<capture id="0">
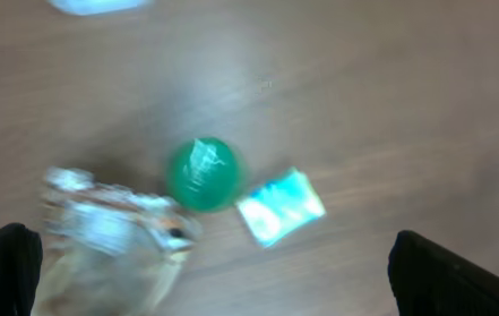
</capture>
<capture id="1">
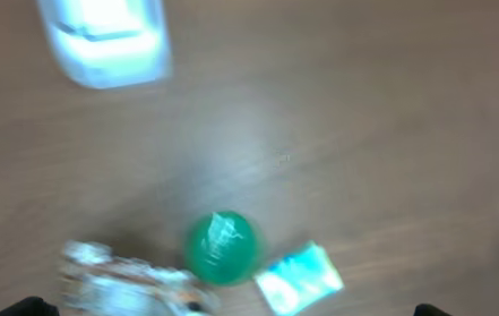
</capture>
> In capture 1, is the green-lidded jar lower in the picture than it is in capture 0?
yes
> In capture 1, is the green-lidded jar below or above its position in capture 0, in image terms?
below
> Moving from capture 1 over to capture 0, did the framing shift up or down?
down
